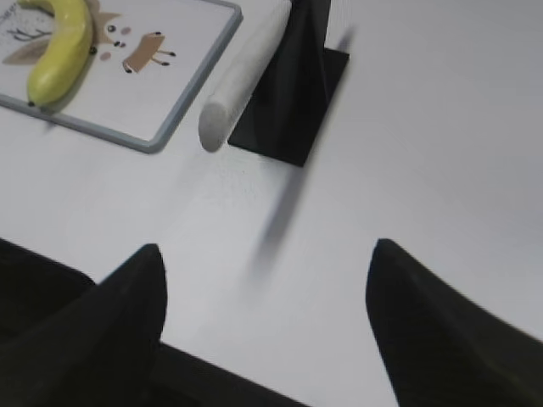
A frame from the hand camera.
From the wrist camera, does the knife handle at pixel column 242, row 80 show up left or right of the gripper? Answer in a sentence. Relative to my fingers, the knife handle at pixel column 242, row 80 is on my left.
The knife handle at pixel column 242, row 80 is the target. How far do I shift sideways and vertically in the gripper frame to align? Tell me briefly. It's 0.013 meters to the left and 0.029 meters up.
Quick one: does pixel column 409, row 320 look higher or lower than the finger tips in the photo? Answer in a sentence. In the photo, pixel column 409, row 320 appears lower than the finger tips.
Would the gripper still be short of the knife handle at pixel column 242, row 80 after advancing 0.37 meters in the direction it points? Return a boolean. false
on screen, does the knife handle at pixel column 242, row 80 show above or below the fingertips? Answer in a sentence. In the shot, the knife handle at pixel column 242, row 80 is above the fingertips.
